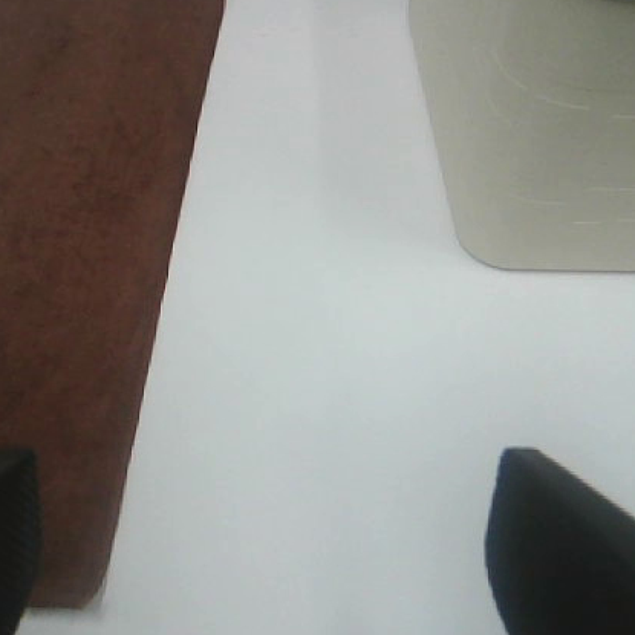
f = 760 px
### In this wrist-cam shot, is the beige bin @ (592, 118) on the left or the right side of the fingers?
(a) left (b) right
b

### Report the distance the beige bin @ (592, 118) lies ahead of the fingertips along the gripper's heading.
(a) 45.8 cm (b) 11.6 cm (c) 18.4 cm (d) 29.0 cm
d

